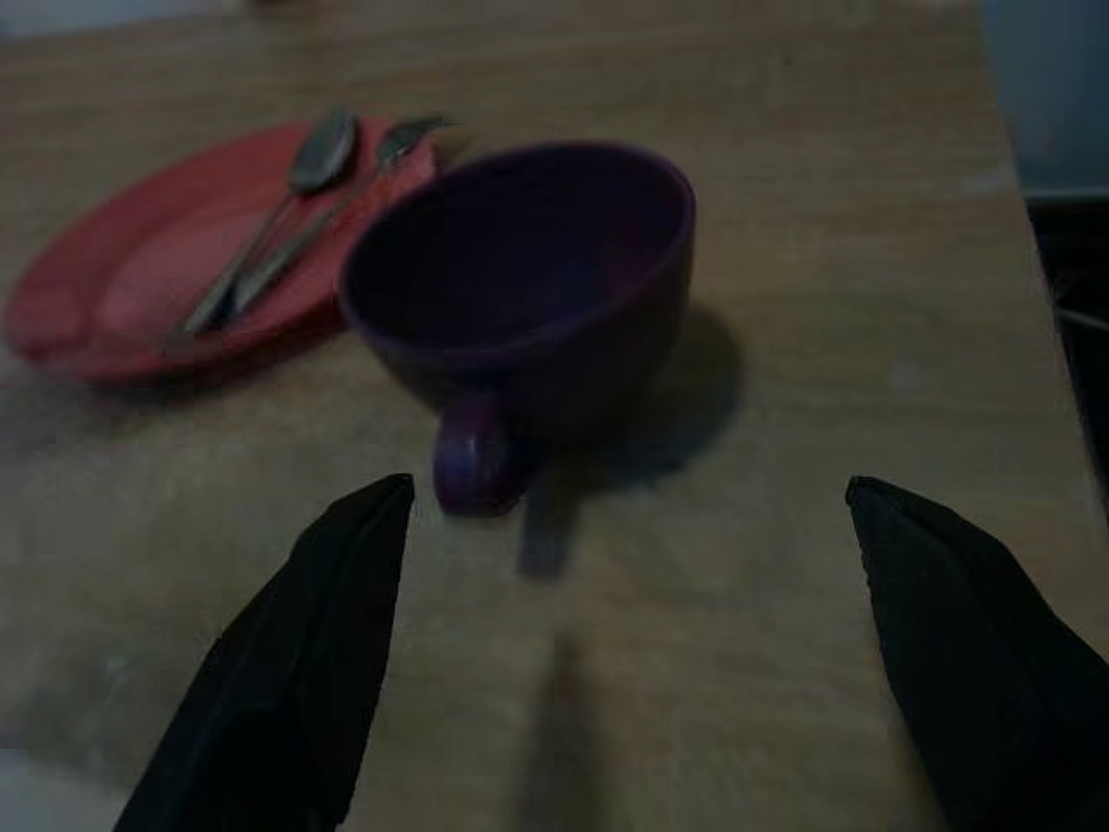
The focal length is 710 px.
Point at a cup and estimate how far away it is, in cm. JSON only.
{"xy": [583, 278], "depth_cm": 23.0}
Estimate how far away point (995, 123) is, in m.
0.288
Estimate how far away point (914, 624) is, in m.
0.086
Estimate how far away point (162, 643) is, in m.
0.198
